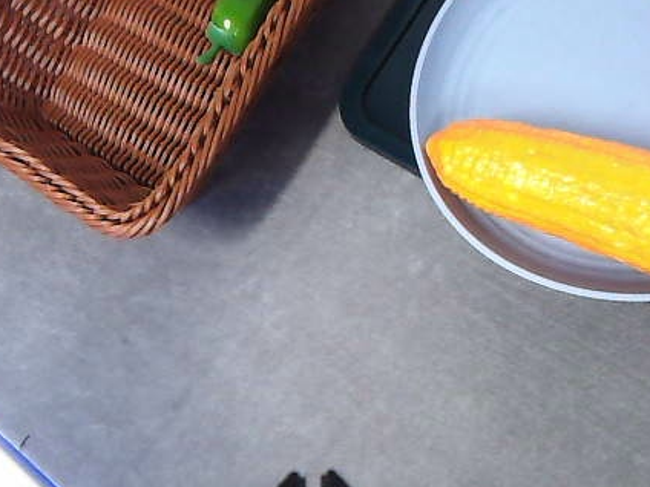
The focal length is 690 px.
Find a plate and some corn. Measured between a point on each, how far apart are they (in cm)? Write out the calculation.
Plate: pixel (604, 39), depth ≈ 33.7 cm
Corn: pixel (587, 196), depth ≈ 28.3 cm
Offset across the image ≈ 9.2 cm
Depth offset = 33.7 - 28.3 = 5.4 cm
Distance = √(offset across the image² + depth offset²) = √(9.2² + 5.4²) = 10.7 cm
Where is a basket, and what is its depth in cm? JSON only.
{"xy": [115, 114], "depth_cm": 42.2}
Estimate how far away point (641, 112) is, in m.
0.326
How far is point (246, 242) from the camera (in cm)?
38.8
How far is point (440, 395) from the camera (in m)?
0.337
